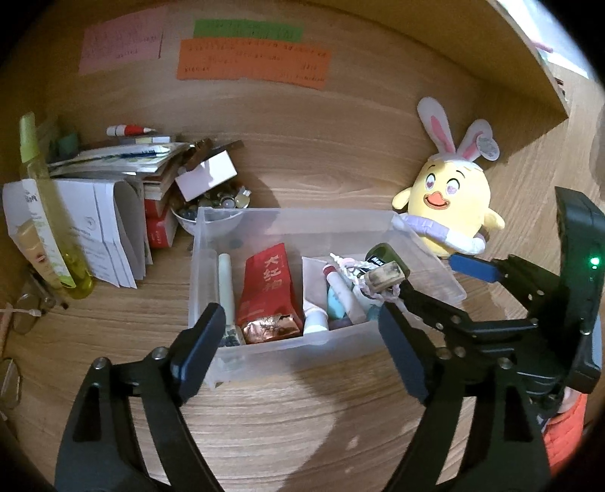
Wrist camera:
**Question:** What's the distance from my viewpoint to the bin at pixel x=287, y=356? Use centimetres.
**Answer:** ~15.6 cm

**Question:** What's the distance from my viewpoint to the point at x=264, y=274? Use centimetres.
**Answer:** ~25.0 cm

**Question:** What's the distance from my viewpoint to the point at x=374, y=282? Use centimetres.
**Answer:** ~23.4 cm

**Question:** What's the distance from my viewpoint to the point at x=232, y=337? Use centimetres.
**Answer:** ~16.7 cm

**Question:** What's the distance from my viewpoint to the point at x=270, y=338? Use centimetres.
**Answer:** ~17.4 cm

**Question:** What's the distance from my viewpoint to the point at x=459, y=374? Use centimetres.
**Answer:** ~5.5 cm

**Question:** The point at x=253, y=118 vs the point at x=287, y=160: is the first one nearer the camera? Write 1 for yes and 0 for no.
**Answer:** 1

